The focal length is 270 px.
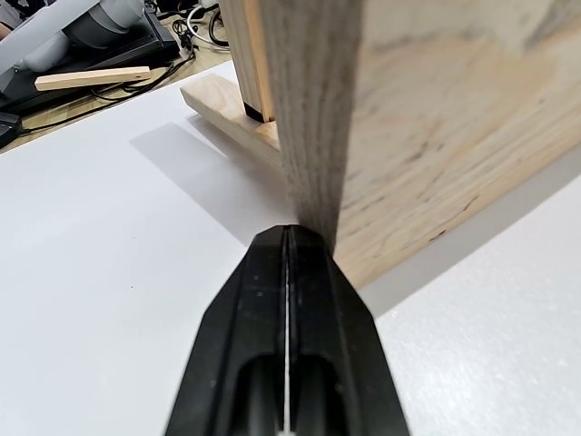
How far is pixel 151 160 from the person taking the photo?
242 mm

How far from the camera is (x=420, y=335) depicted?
0.121m

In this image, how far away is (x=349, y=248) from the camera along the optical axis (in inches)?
3.48

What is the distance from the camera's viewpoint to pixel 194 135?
25.4cm

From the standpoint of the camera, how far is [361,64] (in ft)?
0.155

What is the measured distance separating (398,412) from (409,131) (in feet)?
0.195

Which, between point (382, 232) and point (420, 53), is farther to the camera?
point (382, 232)

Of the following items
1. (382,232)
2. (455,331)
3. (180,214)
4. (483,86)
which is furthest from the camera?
(180,214)

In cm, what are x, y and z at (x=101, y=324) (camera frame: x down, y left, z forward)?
(5.5, 10.2, 15.1)

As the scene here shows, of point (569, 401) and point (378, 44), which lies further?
point (569, 401)

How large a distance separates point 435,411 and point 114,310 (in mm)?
162

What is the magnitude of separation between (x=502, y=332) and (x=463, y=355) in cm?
2.0

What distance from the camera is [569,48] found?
0.265 ft

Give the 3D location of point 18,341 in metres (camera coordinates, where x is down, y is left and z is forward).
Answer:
(0.067, 0.152, 0.153)

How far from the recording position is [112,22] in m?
0.379

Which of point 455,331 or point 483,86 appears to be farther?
point 455,331

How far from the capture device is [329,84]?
54mm

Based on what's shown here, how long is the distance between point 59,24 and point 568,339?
0.558m

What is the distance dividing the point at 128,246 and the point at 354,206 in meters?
0.167

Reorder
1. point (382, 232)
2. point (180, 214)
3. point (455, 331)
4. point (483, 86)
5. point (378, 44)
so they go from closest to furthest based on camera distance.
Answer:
point (378, 44) < point (483, 86) < point (382, 232) < point (455, 331) < point (180, 214)

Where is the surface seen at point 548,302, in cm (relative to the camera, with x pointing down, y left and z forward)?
(3.4, -11.5, 12.1)

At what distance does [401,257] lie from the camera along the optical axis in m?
0.137
